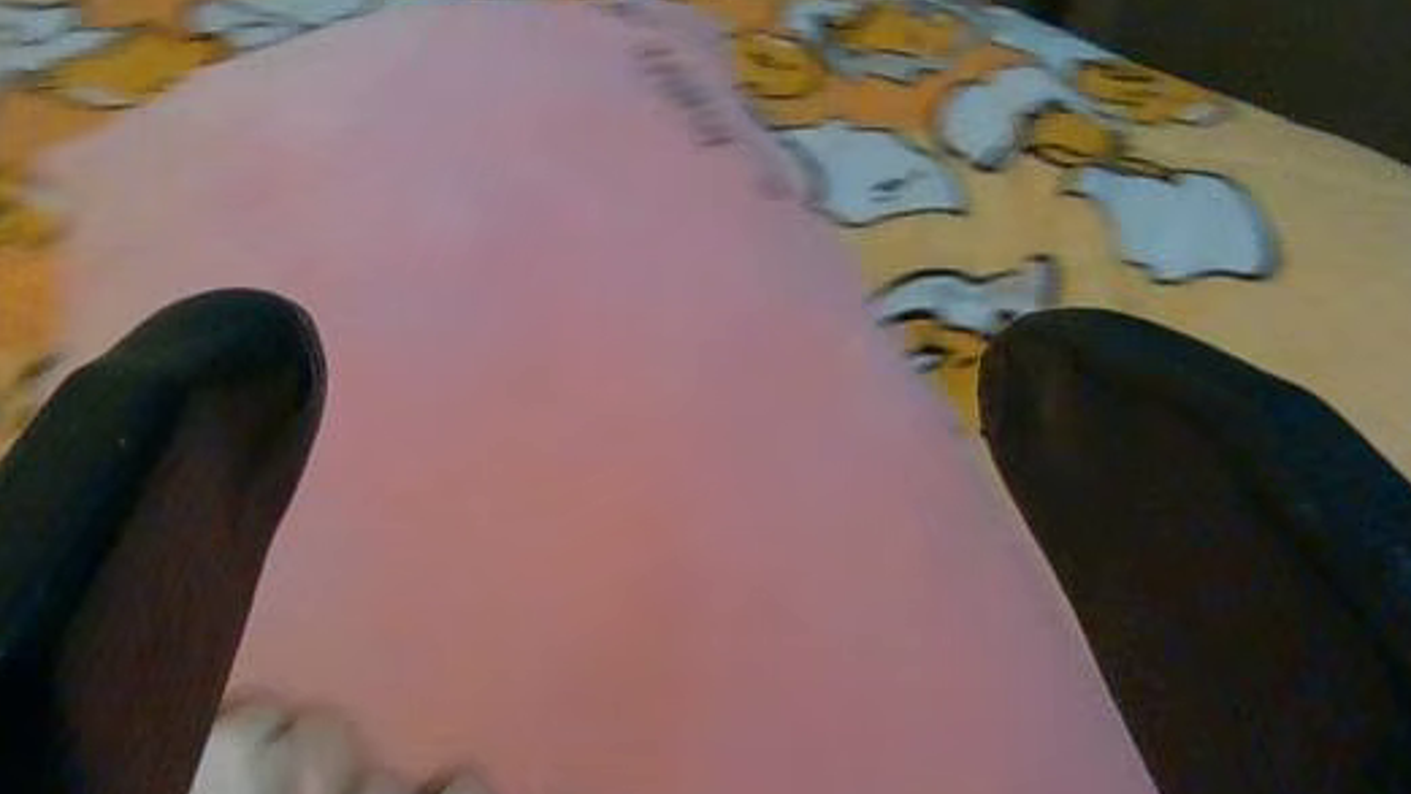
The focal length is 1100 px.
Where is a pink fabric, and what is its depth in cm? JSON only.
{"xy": [640, 543], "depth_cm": 20.3}
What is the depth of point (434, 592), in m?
0.198
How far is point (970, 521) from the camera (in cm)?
22.0
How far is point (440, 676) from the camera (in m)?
0.189
